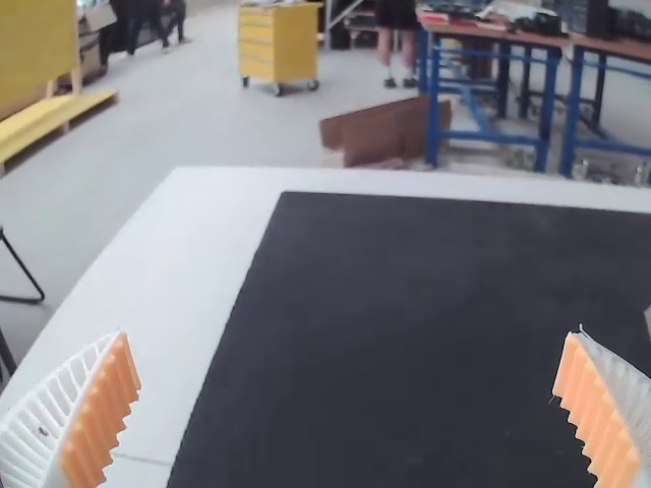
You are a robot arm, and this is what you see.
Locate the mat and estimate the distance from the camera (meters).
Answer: column 426, row 324, 0.7 metres
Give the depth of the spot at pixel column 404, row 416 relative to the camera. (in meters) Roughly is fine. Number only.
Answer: 0.5
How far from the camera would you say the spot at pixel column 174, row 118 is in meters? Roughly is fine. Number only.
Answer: 4.1
